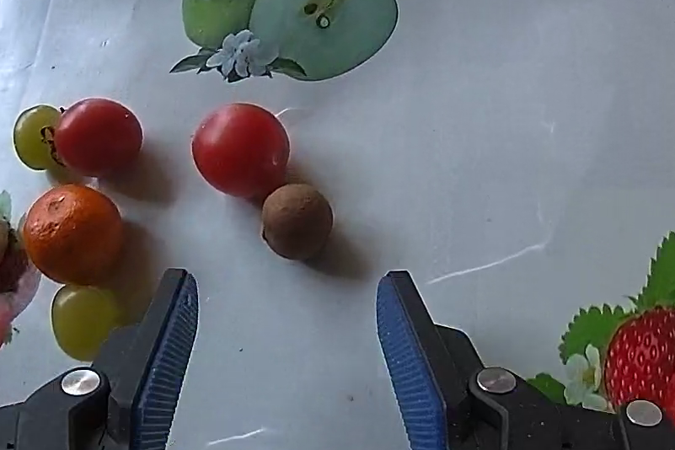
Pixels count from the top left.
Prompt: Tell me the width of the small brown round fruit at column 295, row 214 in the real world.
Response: Around 2.0 cm, I'd say.

